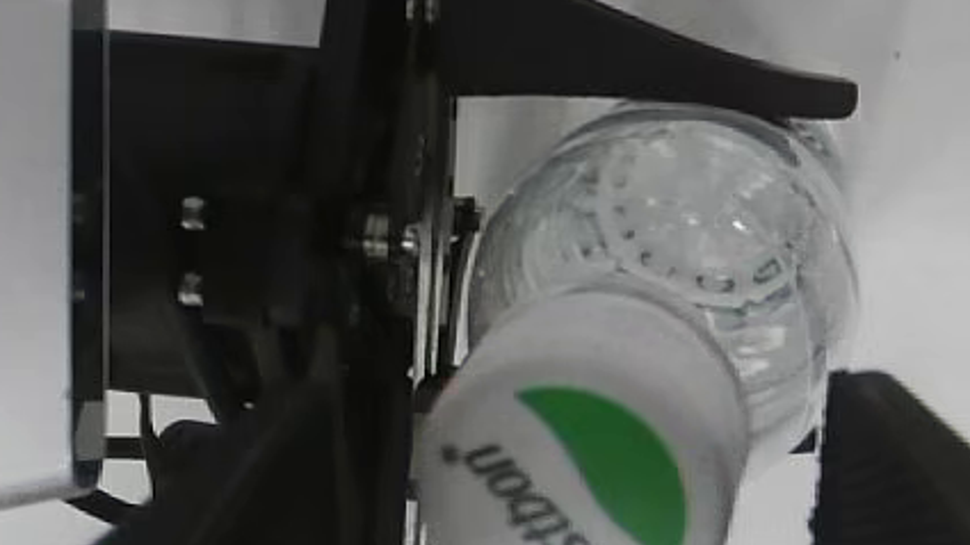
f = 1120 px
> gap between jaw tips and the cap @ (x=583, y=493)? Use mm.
17 millimeters away.
